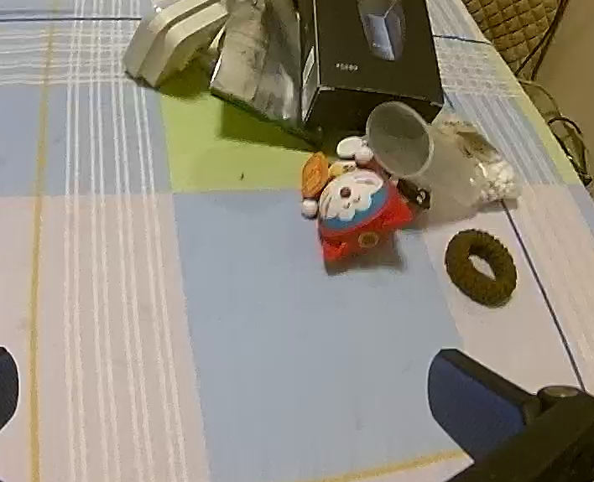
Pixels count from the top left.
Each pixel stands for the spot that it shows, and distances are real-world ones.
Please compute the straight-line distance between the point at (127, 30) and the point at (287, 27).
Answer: 12.1 cm.
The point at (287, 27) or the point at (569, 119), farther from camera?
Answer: The point at (569, 119).
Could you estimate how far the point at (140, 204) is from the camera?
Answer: 34.2 cm.
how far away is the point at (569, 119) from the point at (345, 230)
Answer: 92.1 cm.
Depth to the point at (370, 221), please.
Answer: 32.7 cm.
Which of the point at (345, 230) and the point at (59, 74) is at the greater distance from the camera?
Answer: The point at (59, 74).
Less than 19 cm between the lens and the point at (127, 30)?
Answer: Nope.
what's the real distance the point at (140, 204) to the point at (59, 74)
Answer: 12.5 cm.
